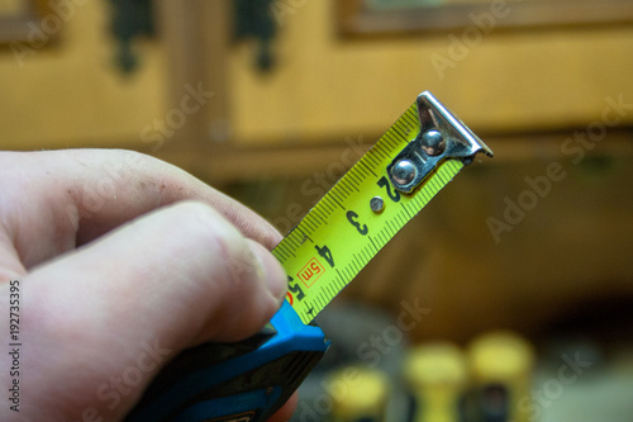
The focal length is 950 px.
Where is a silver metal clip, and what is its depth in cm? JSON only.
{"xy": [433, 145], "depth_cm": 14.5}
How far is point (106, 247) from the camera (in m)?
0.121
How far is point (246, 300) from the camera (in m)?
0.131
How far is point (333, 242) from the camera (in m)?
0.153
